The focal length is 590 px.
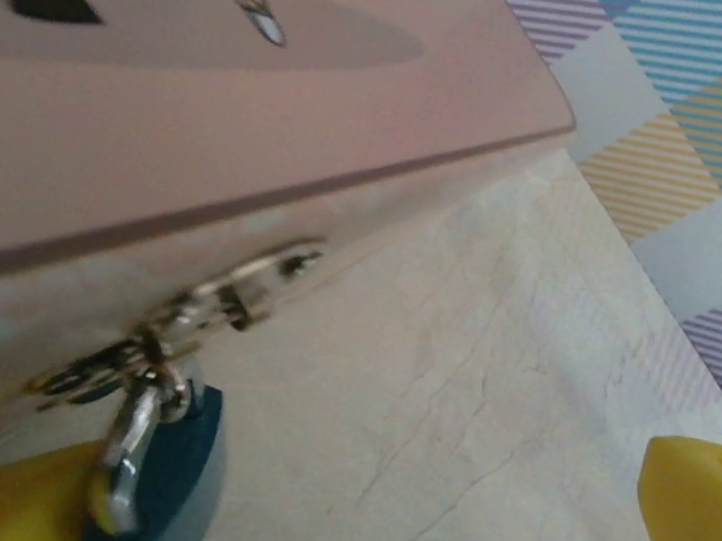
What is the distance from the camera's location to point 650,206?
51.2 cm

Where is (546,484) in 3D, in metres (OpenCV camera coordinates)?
(0.070, 0.080, 0.221)

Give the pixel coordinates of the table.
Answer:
(480, 380)

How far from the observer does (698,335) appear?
20.88 inches

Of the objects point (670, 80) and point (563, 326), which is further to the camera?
point (670, 80)

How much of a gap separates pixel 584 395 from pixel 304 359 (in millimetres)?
174

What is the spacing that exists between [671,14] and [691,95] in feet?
0.220

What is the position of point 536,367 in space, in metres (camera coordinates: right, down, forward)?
(0.077, 0.042, 0.258)

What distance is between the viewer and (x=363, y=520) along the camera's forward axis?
0.498 feet

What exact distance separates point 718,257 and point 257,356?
48.7 cm

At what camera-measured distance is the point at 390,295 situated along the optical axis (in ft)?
0.670

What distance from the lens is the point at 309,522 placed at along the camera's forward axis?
0.140m

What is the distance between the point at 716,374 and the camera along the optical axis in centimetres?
53.5

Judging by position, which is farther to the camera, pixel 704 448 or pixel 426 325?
pixel 426 325

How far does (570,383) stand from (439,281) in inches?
3.69

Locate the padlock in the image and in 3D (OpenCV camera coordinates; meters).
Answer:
(167,492), at (-0.024, 0.027, 0.075)

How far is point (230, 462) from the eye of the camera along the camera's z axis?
133 mm

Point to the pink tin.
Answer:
(211,111)

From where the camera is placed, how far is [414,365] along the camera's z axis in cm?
19.6

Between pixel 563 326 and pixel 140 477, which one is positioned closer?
pixel 140 477

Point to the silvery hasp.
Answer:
[211, 299]
